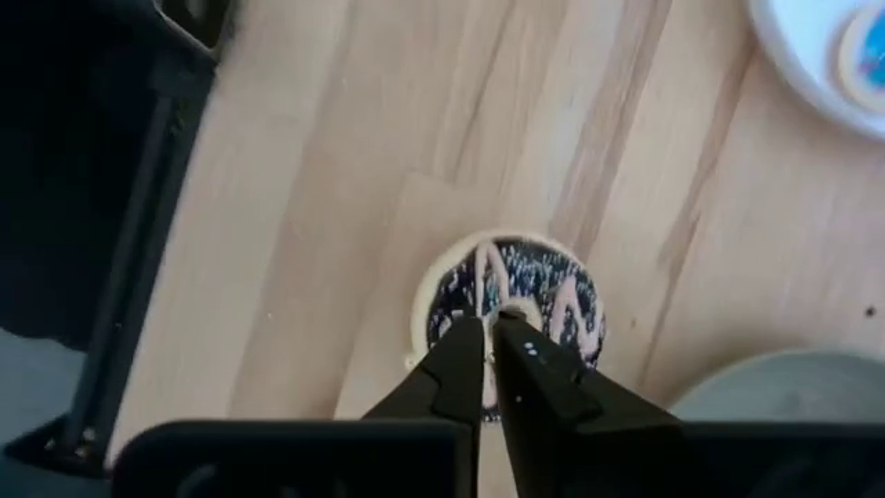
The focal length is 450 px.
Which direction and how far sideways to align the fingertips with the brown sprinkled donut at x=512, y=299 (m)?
Right 0.017 metres.
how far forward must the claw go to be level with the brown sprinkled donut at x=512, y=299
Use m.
About 0.067 metres.
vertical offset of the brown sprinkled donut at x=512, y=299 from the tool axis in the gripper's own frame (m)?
Down 0.026 metres.
